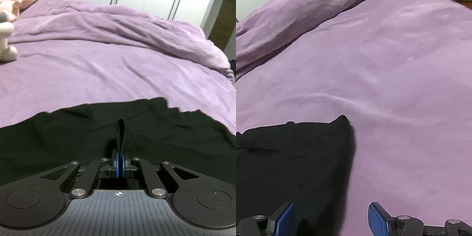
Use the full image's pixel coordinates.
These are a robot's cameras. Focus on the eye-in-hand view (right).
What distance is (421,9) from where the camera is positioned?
45.4 centimetres

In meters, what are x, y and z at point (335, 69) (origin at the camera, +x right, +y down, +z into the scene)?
(-0.029, -0.080, 0.372)

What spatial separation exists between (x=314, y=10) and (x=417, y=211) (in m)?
0.692

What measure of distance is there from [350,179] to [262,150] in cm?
14.1

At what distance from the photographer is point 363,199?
0.578 ft

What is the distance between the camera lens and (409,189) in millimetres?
166

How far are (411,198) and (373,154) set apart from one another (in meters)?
0.061

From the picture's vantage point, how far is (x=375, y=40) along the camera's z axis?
1.310 feet

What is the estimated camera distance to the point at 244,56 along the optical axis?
67.5cm

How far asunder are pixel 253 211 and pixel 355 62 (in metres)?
0.262

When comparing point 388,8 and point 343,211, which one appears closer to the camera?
point 343,211

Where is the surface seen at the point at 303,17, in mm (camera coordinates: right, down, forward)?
(-151, -327, 677)

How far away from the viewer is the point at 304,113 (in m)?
0.311

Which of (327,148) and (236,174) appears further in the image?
(236,174)

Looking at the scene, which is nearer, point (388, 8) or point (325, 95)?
point (325, 95)

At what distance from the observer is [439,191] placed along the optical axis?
15.4 cm

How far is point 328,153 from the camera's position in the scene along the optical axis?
0.223 m
